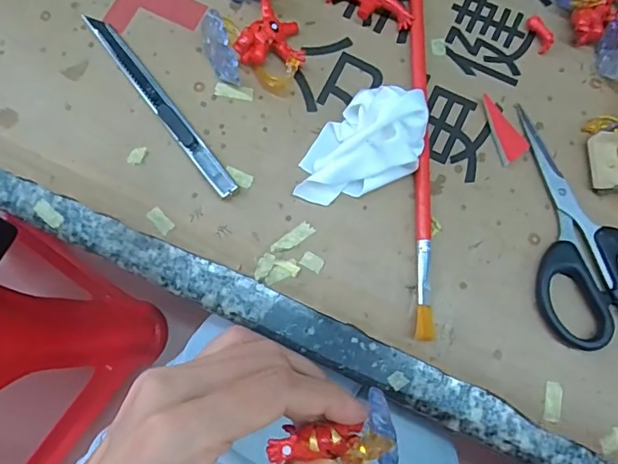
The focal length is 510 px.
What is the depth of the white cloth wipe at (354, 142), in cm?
25.6
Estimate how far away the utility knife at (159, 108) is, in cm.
27.6
